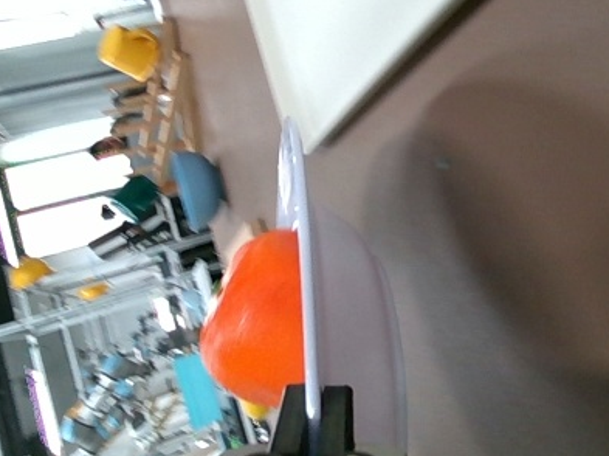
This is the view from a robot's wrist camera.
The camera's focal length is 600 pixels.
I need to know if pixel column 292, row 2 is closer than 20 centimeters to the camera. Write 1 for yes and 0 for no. 0
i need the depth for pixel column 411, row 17 24 centimeters
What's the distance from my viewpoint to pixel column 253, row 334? 21 centimeters
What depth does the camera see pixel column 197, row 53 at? 85 centimeters
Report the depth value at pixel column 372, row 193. 34 centimeters
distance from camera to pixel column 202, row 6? 71 centimeters
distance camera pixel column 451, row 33 22 centimeters
